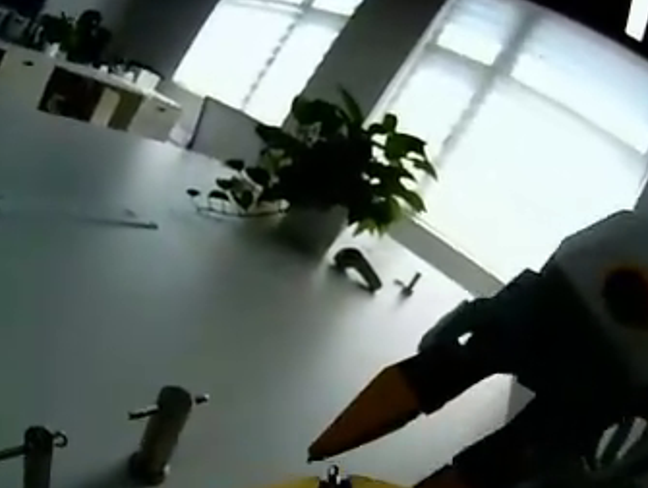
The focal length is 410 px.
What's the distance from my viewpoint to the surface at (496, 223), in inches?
92.5
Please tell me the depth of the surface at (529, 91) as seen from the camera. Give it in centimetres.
230.6
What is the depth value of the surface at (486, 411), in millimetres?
596
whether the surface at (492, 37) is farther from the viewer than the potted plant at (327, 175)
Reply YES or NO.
YES
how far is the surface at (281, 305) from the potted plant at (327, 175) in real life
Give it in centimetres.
37.6
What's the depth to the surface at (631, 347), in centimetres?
11.9
